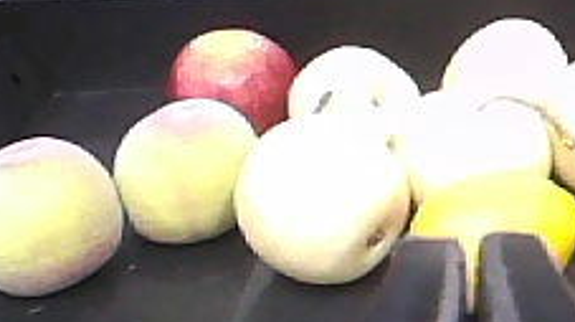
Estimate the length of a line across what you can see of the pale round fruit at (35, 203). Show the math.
Actual size: about 7.9 cm
Edge pixels: (15, 141), (64, 288)
Size in the image = sqrt((64 - 15)^2 + (288 - 141)^2) = 155 px
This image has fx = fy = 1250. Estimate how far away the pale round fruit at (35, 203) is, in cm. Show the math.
Distance from the camera = focal length * actual size / size in the image = 1250 * 7.9 / 155 = 63.7 cm
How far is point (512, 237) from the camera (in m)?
0.11
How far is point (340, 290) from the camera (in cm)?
62.3
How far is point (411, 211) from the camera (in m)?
0.66
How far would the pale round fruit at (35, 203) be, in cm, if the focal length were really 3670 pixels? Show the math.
Distance from the camera = focal length * actual size / size in the image = 3670 * 7.9 / 155 = 187.1 cm
